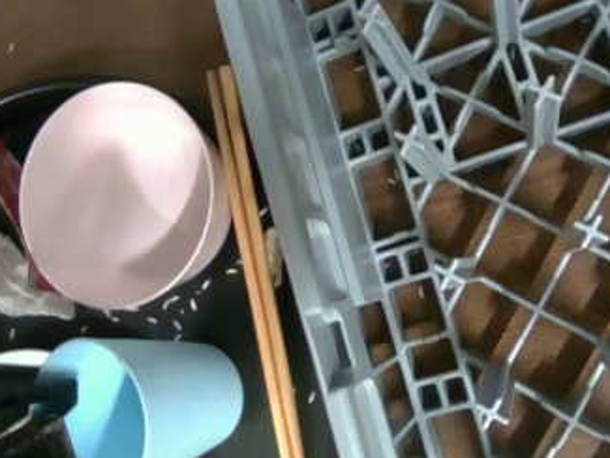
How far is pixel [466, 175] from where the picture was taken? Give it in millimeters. Pixel [466, 175] sits 303 millimetres from the camera.
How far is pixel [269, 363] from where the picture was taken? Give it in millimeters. Pixel [269, 363] sits 331 millimetres from the camera.
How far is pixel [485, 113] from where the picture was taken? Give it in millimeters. Pixel [485, 113] sits 300 millimetres from the camera.
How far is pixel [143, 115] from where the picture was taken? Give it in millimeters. Pixel [143, 115] sits 346 millimetres from the camera.
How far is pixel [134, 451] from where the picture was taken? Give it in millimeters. Pixel [134, 451] sits 303 millimetres from the camera.
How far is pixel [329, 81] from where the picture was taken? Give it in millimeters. Pixel [329, 81] sits 332 millimetres from the camera.
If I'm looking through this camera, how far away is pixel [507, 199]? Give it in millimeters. The camera sees pixel [507, 199] at a depth of 286 millimetres.
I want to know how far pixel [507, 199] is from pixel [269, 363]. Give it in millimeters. In the real scene, pixel [507, 199] and pixel [269, 363] are separated by 152 millimetres, point to point.
